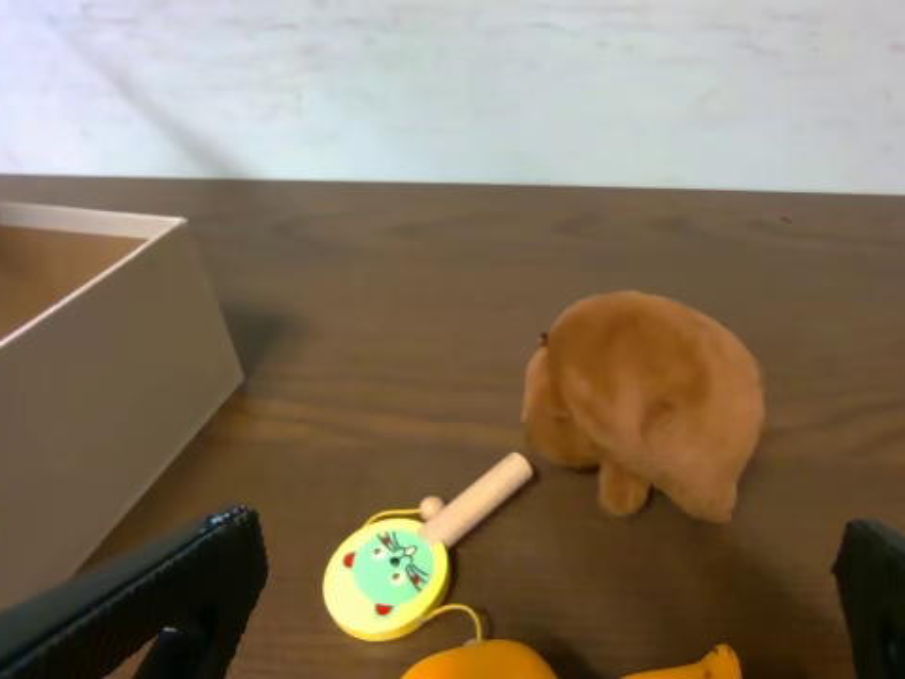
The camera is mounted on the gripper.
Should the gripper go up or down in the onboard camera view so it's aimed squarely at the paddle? down
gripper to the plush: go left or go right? right
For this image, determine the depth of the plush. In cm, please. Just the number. 24.5
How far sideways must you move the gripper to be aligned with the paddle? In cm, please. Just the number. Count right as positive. -6.0
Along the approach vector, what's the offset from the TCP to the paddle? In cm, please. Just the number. 11.0
